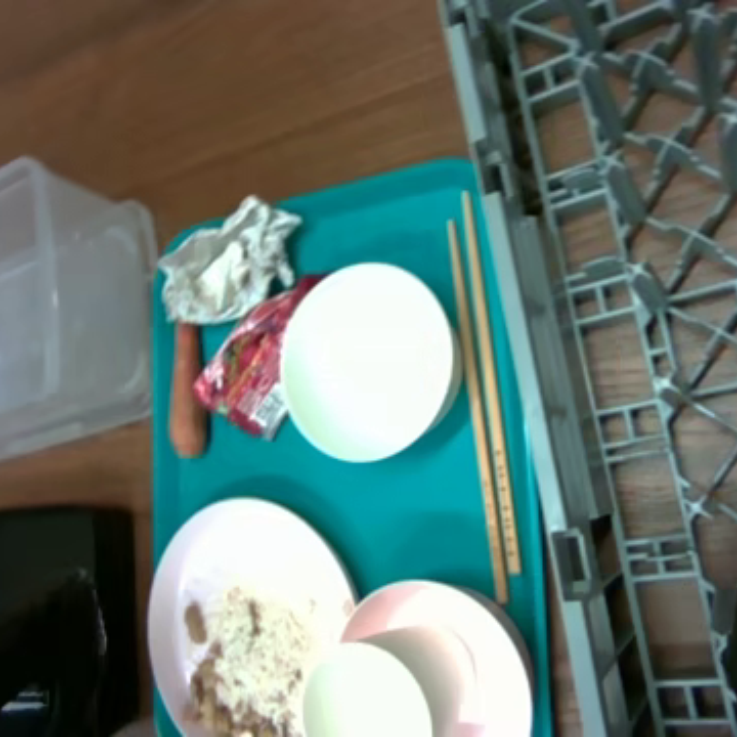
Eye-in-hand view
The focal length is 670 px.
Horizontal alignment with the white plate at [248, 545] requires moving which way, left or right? left
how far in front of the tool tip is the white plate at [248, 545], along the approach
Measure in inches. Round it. 12 in
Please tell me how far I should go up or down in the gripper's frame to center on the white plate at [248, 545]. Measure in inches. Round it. 9 in down
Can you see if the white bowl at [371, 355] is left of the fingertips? yes
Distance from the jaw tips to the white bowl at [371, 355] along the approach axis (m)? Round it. 0.30 m
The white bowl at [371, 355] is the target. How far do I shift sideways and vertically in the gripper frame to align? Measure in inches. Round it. 1 in left; 4 in down
